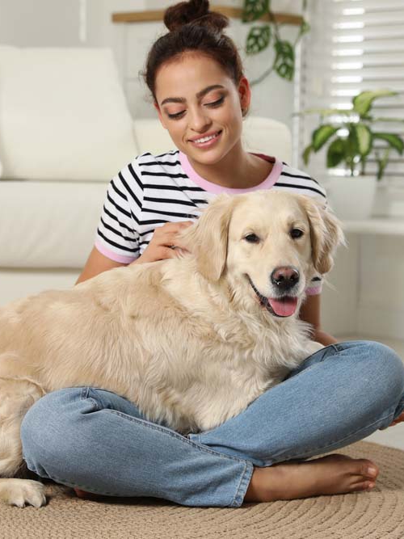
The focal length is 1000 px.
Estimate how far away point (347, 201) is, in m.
4.160
